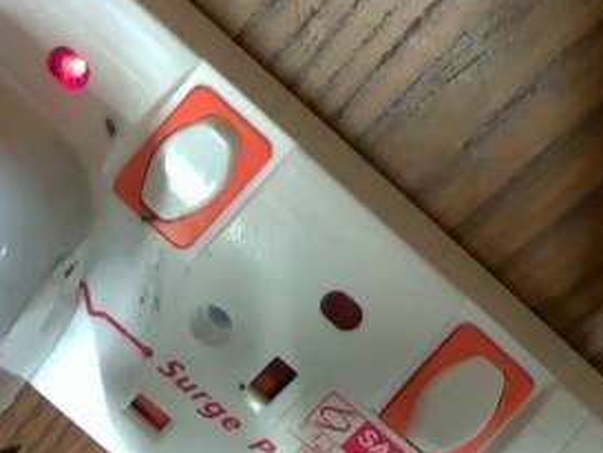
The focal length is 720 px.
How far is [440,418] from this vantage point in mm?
111

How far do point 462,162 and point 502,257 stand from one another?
0.061ft

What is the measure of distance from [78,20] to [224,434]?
70 mm

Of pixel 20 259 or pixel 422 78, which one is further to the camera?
pixel 422 78

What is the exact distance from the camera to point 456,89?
0.118 m

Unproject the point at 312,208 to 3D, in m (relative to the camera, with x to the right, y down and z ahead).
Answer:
(0.002, -0.003, 0.110)

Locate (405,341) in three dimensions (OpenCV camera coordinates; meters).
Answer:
(0.016, 0.018, 0.110)

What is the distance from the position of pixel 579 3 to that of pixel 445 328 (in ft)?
0.180

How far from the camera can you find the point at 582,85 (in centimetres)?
11.2

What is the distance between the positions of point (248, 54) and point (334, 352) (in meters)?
0.053

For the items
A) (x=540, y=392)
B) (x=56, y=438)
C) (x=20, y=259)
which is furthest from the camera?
(x=56, y=438)

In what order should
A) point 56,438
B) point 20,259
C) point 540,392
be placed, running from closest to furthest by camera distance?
1. point 20,259
2. point 540,392
3. point 56,438

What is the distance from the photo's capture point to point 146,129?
0.363 feet

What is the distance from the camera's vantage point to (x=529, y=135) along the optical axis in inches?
4.60

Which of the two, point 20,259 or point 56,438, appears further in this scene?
point 56,438

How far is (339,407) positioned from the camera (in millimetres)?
114

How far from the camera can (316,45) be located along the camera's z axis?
12.3cm

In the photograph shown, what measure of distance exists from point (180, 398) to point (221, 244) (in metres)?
0.029

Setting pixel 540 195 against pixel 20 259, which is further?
pixel 540 195

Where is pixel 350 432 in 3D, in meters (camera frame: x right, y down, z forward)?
(0.008, 0.033, 0.115)

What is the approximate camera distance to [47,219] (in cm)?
8.9

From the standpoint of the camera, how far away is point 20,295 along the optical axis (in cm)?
9.2

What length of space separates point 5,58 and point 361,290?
0.207 feet
